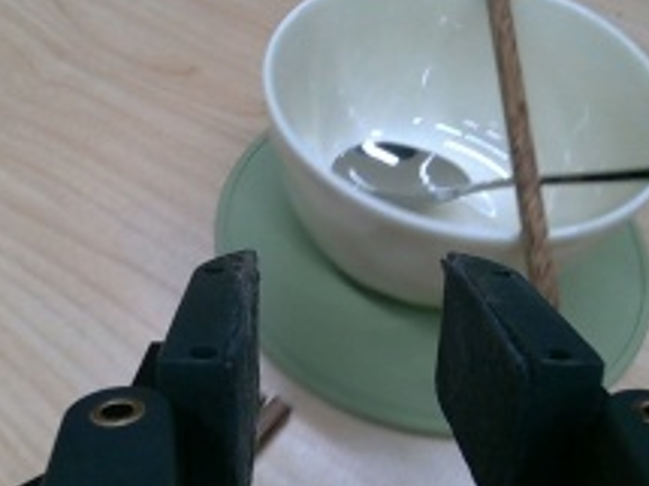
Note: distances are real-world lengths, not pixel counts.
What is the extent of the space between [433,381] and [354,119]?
10.4 cm

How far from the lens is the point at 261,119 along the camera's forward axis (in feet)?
0.938

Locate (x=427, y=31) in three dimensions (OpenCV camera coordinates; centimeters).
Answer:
(3.7, -7.7, 24.6)

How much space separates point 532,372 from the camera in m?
0.073

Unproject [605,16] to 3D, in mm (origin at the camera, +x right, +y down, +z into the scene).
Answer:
(147, -119, 359)

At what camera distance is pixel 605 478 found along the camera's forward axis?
69 mm

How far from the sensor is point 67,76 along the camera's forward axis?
0.294 metres

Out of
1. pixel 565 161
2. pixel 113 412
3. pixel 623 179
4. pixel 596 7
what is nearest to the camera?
pixel 113 412

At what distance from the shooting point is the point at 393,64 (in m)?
0.251

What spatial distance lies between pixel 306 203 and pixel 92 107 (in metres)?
0.140

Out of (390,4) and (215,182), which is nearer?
(390,4)

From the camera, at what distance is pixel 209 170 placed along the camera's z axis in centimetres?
26.4

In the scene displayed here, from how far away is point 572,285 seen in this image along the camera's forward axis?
23.7 cm

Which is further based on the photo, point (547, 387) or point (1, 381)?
point (1, 381)

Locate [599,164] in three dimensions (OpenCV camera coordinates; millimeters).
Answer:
(90, -25, 221)

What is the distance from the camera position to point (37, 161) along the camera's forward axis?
0.852 ft

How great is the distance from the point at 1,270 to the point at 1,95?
0.318ft

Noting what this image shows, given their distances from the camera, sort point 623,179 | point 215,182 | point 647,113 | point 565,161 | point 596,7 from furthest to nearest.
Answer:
point 596,7 → point 215,182 → point 565,161 → point 647,113 → point 623,179

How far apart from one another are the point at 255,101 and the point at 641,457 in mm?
252

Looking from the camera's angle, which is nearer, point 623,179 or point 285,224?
point 623,179

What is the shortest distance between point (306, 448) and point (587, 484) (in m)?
0.131

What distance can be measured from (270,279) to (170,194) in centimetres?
5.8

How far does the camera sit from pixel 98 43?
0.310 meters
